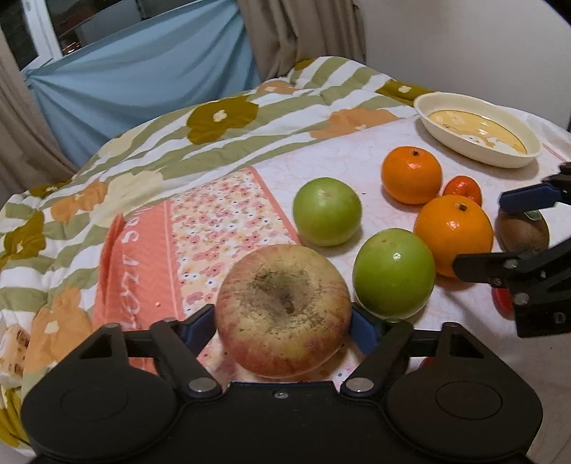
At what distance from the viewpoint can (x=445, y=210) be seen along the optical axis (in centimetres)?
14.9

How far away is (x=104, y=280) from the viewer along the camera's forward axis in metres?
0.18

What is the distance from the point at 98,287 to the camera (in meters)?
0.17

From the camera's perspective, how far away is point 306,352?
0.11m

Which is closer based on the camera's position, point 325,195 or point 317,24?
point 325,195

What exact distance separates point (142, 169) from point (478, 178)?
86.3 cm

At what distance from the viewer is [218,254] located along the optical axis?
0.740 ft

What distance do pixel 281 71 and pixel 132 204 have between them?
0.97 metres

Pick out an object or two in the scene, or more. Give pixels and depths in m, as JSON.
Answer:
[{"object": "big russet apple", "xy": [283, 308], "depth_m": 0.114}, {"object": "floral cloth", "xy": [213, 213], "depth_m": 0.264}]

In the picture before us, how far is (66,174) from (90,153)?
0.19 metres

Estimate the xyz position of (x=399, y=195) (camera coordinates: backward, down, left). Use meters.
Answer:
(-0.209, -0.045, -0.101)

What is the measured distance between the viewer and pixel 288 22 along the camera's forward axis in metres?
0.88

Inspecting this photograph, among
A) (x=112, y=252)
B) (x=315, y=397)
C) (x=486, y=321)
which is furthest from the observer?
(x=112, y=252)

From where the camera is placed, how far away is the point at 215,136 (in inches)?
30.58

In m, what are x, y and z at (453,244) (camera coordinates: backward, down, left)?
(-0.142, -0.003, -0.107)

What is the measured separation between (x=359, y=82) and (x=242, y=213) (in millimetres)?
995

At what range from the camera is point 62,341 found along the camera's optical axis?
39.5 centimetres

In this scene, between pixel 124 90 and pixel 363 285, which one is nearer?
pixel 363 285
